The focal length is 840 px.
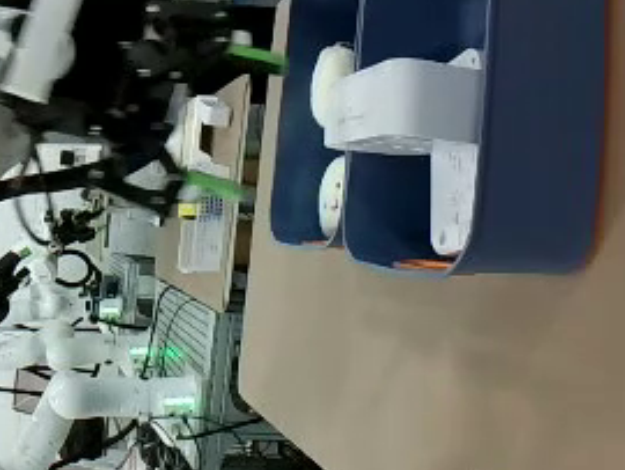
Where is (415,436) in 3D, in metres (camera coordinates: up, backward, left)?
(-0.168, -0.691, -0.089)

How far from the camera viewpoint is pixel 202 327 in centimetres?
241.5

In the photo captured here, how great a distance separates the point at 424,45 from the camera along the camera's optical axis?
0.652 metres

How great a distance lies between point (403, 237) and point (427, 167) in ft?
0.191

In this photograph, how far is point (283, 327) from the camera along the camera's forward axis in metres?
1.062

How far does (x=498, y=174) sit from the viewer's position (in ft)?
1.509

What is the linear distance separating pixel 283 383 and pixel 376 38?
530 mm

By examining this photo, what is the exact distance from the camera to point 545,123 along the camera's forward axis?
0.471m

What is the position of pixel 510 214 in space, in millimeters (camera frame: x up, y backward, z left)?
(12, -466, -112)

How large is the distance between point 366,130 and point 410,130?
1.22 inches

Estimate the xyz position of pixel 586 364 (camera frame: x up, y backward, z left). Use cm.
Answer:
(-7.7, -49.4, -17.0)

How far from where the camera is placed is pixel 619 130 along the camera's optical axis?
484 millimetres

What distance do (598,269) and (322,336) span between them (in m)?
0.473

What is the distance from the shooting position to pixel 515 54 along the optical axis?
459 mm

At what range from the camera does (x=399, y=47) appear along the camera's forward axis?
64.6cm

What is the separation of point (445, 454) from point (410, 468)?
2.30 inches

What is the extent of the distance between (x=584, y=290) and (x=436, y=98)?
149 mm

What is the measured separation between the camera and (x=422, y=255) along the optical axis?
64.2cm
